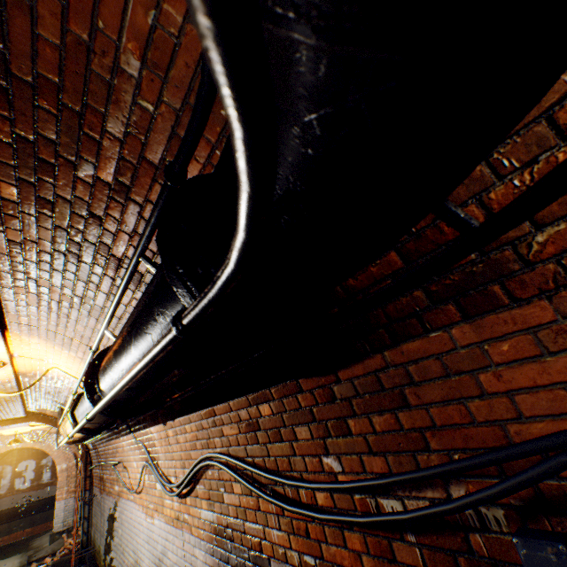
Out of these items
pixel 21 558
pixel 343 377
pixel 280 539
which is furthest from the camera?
pixel 21 558

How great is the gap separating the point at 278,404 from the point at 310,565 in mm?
960

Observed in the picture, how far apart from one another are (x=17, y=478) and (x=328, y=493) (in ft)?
106

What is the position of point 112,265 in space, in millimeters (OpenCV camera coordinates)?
(-1296, -138, 2154)

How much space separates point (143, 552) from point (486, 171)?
6.43 meters

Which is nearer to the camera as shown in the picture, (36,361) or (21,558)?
(36,361)

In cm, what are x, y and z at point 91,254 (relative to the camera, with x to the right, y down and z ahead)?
(-143, -21, 212)

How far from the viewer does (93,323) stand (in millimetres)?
3041

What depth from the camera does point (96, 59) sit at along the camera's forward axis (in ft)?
3.67

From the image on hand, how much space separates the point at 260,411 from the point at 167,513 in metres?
2.95

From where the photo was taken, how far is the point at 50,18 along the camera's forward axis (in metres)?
1.03

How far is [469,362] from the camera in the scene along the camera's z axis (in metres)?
1.08

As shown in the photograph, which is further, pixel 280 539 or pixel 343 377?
pixel 280 539

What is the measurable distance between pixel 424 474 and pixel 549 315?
0.79 metres

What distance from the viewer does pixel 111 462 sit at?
6.55 metres

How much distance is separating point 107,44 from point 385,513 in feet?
7.48

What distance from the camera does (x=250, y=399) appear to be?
216 cm

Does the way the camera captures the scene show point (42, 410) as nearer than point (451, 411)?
No

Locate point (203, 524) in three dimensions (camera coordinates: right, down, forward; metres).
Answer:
(-0.82, 2.47, 2.92)

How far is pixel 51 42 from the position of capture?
3.58 feet

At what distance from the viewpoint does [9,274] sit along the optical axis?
95.6 inches

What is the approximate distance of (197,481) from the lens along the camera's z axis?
306 centimetres

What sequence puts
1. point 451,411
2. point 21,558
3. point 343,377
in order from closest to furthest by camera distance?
point 451,411 → point 343,377 → point 21,558
